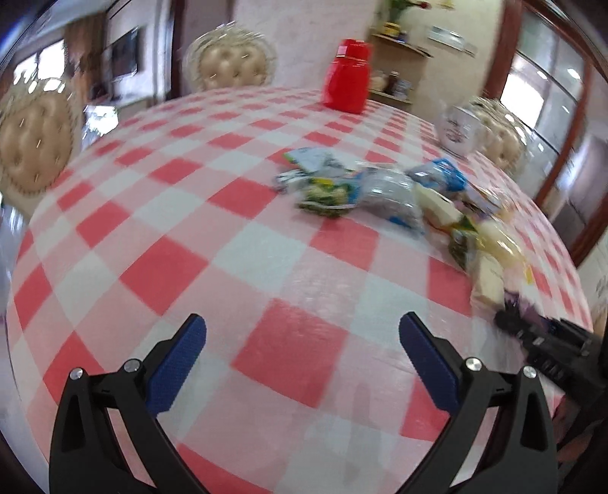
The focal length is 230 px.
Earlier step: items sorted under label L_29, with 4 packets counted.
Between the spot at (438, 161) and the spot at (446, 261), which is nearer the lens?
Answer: spot at (446, 261)
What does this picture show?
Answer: A gripper with two dark fingers reaches over a checked table that has a pile of small packaged items, a red container and a cup on it, with tufted chairs around it.
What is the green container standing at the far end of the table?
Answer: It's red, not green; it looks like a jug or flask.
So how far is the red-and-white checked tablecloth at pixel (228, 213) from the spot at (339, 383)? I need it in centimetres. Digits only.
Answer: 16.8
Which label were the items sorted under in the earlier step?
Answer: The items were sorted under label L_29.
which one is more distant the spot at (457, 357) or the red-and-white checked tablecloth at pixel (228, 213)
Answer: red-and-white checked tablecloth at pixel (228, 213)
